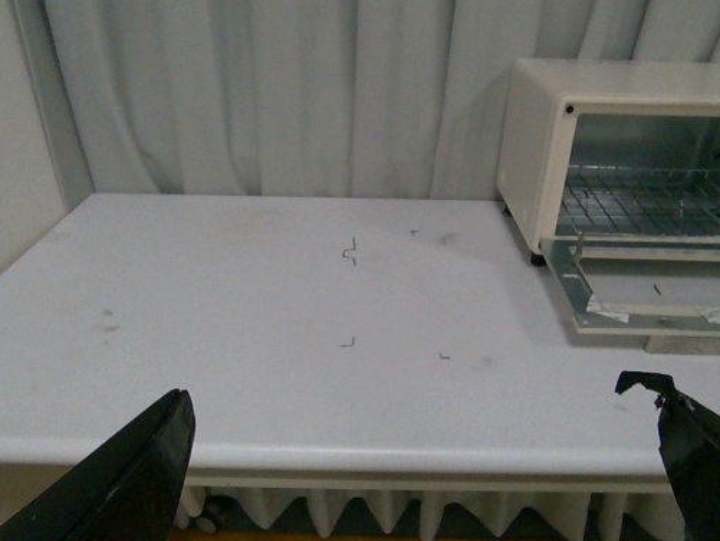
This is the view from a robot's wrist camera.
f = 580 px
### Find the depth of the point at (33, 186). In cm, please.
70.9cm

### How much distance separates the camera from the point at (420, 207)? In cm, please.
81.9cm

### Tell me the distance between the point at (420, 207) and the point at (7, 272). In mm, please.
521mm

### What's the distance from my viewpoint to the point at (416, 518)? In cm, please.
97.1cm

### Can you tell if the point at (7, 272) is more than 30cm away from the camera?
Yes

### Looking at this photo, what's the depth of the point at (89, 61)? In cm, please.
71.7cm

